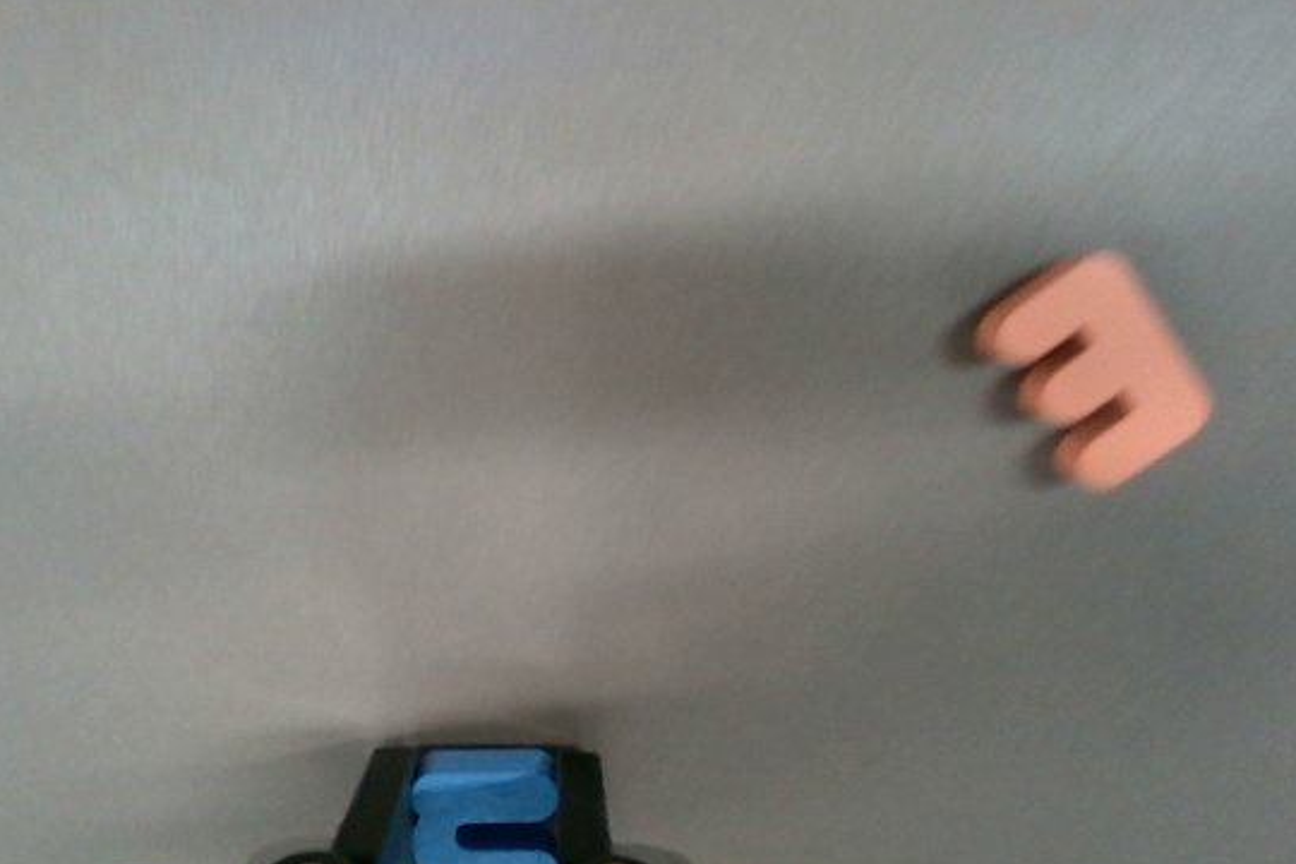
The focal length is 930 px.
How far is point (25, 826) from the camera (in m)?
0.168
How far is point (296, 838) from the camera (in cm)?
16.6
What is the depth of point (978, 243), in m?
0.140
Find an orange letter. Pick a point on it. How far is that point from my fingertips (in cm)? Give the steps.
Where the fingertips would meet: at (484, 832), depth ≈ 16.4 cm
Orange letter: at (1095, 366), depth ≈ 13.6 cm
Ahead = object depth − fingertip depth = 13.6 − 16.4 = -2.8 cm
Right of the fingertips ≈ 9.1 cm
Down from the fingertips ≈ -7.9 cm
Total distance = √(ahead² + right² + down²) = √((-2.8)² + 9.1² + (-7.9)²) = 12.4 cm
